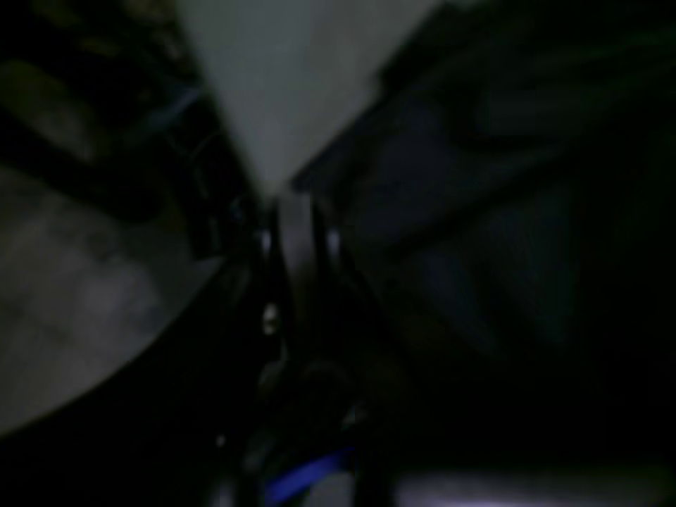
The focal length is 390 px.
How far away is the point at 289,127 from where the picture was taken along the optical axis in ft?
0.640

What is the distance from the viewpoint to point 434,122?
189 mm

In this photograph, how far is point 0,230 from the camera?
0.988 meters

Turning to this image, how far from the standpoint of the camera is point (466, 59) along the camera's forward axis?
188mm

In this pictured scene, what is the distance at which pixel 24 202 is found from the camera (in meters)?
0.990

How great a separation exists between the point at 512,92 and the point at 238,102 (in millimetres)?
134

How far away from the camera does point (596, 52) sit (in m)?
0.182

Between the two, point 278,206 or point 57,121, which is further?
point 57,121

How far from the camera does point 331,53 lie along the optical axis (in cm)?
19.5

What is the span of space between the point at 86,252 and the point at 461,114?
1048mm

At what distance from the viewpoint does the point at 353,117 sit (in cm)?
19.2

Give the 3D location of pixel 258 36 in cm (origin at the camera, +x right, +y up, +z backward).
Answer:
(-4.2, 11.5, -20.1)

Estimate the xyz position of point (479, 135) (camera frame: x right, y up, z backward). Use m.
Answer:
(0.066, 0.055, -0.185)

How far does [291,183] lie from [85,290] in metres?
0.981

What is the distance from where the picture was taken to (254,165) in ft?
0.644

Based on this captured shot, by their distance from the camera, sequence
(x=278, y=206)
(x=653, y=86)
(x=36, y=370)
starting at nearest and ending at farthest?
(x=278, y=206) → (x=653, y=86) → (x=36, y=370)

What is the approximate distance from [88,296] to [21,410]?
331 millimetres

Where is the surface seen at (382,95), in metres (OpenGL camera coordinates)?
(0.022, 0.078, -0.191)

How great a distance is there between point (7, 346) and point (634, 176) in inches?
50.22

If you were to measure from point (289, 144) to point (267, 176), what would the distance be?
20 millimetres

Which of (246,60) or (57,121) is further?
(57,121)

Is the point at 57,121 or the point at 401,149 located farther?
the point at 57,121

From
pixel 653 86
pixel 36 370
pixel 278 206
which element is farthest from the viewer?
pixel 36 370
